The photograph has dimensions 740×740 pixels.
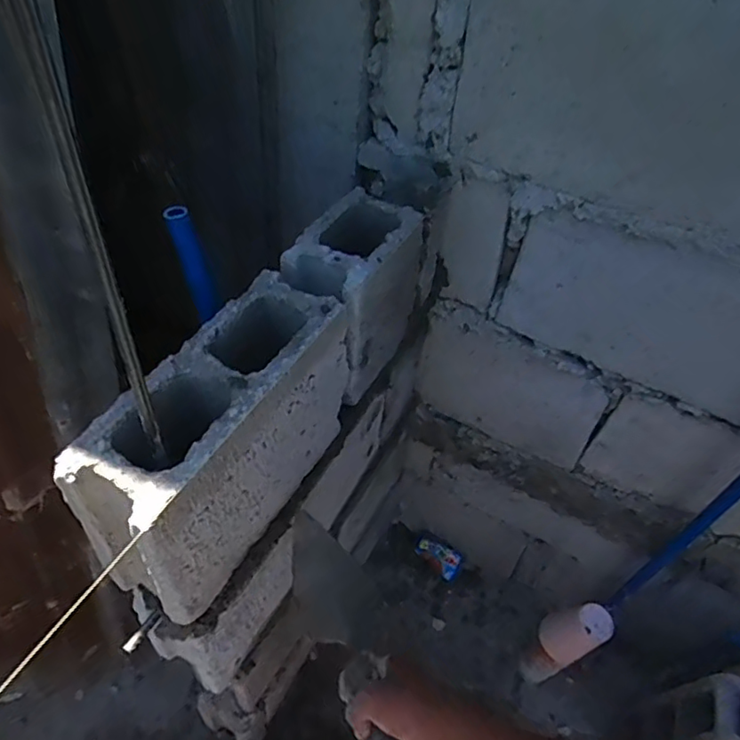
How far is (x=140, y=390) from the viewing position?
41.1 cm

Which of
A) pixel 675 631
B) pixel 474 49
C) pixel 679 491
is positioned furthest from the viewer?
pixel 675 631

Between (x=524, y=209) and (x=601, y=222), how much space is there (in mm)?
90

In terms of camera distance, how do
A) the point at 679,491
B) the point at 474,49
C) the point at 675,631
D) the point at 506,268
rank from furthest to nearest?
1. the point at 675,631
2. the point at 679,491
3. the point at 506,268
4. the point at 474,49

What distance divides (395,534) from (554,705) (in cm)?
44.0

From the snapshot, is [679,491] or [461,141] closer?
[461,141]

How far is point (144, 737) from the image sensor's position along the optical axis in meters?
1.062

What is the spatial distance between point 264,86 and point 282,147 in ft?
0.265

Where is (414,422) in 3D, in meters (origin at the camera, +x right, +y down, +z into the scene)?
(0.080, 0.093, 1.054)

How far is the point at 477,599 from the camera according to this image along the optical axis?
1282mm

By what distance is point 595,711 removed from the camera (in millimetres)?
1097

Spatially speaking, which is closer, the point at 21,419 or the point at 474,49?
the point at 474,49

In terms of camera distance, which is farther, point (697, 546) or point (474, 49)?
point (697, 546)

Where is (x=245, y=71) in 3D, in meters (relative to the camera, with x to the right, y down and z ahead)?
(-0.165, -0.395, 0.783)

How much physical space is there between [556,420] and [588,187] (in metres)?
0.368

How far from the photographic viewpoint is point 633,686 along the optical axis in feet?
3.798

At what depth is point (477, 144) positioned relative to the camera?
0.689 m

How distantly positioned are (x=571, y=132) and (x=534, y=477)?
22.09 inches

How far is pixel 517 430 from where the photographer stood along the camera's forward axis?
94.2 cm

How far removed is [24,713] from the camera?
3.412 feet

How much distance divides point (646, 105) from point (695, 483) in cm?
51.5

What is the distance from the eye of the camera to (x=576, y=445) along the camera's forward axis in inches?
35.61

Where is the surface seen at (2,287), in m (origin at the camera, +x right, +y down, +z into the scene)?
(-0.373, -0.083, 0.600)
